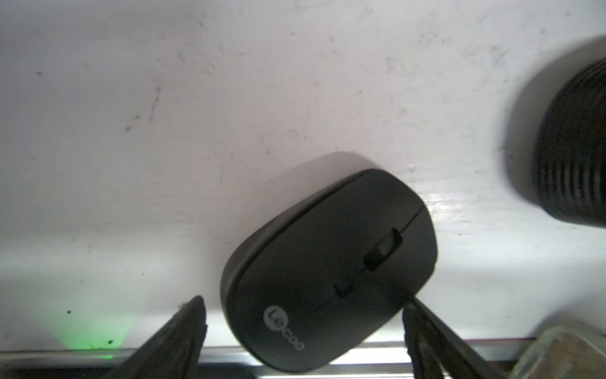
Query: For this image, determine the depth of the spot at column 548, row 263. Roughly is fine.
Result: 10 cm from the camera.
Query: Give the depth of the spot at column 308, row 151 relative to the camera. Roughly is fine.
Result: The depth is 9 cm.
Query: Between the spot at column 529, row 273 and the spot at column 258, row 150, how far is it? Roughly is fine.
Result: I'd say 14 cm.
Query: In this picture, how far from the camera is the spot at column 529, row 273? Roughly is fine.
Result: 10 cm from the camera.
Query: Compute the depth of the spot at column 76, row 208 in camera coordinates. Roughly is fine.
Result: I'd say 11 cm.
